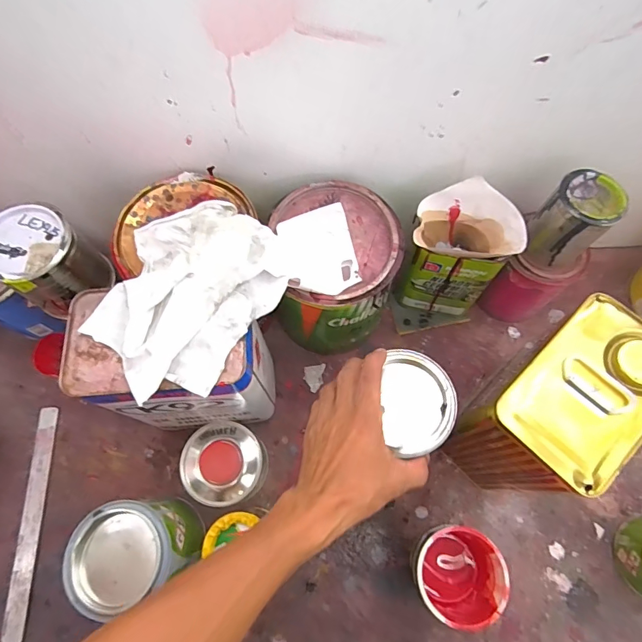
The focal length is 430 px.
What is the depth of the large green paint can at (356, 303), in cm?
58.5
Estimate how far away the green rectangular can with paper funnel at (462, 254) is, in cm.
58.4
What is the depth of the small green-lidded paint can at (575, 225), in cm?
51.6
